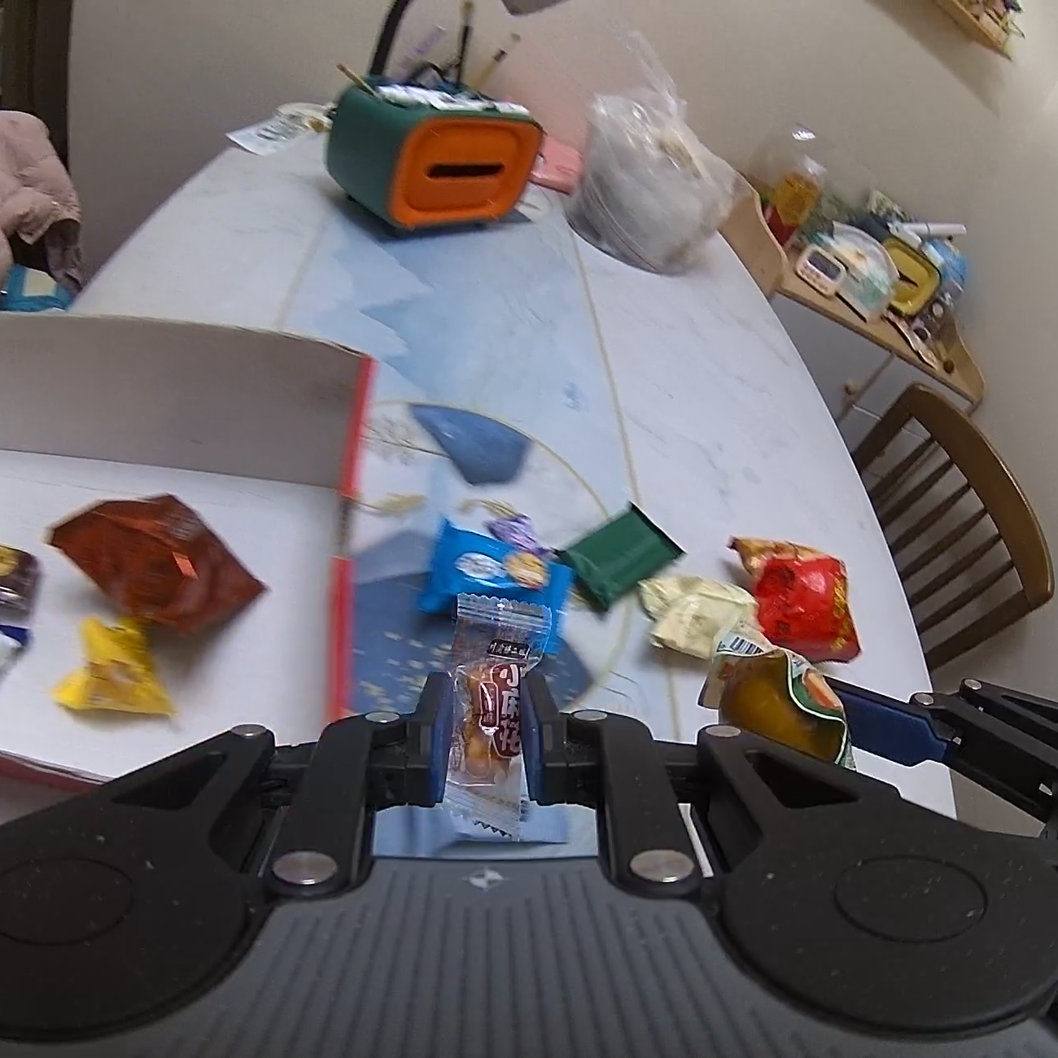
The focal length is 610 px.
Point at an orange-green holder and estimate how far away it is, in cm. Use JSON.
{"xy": [440, 172], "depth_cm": 51.9}
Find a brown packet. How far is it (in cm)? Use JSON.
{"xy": [152, 560], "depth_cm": 24.6}
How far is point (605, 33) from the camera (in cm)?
72.6
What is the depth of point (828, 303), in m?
0.806
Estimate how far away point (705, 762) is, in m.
0.089
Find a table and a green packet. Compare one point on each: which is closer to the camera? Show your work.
Table: at (703, 408), depth ≈ 54.3 cm
Green packet: at (618, 553), depth ≈ 39.4 cm
Depths: 39.4 < 54.3
Answer: green packet
